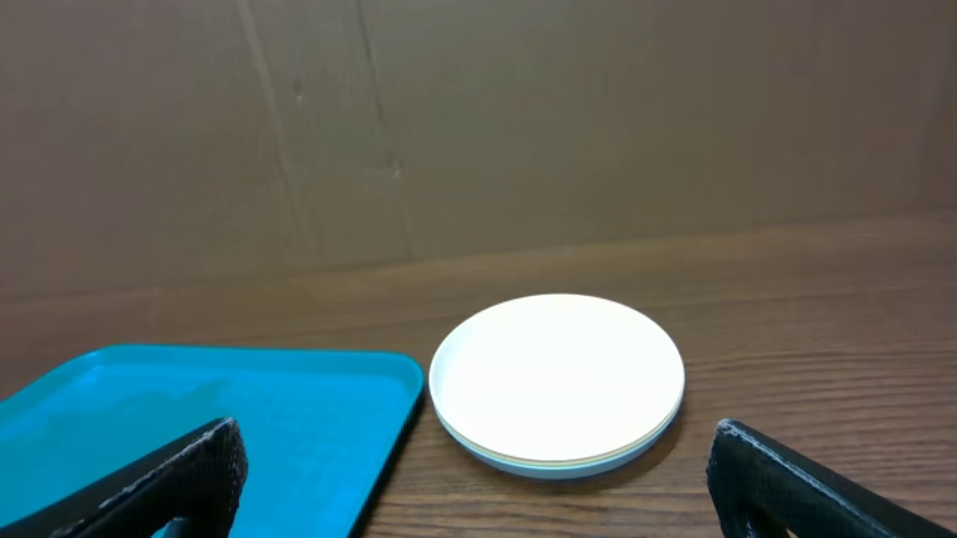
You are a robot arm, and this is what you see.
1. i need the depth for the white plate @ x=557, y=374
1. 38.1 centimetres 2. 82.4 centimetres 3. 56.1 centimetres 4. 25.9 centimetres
1.
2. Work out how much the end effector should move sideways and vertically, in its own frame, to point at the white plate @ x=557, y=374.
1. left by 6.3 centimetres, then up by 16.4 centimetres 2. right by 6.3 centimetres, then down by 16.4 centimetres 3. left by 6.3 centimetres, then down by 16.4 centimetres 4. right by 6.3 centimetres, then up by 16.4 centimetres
2.
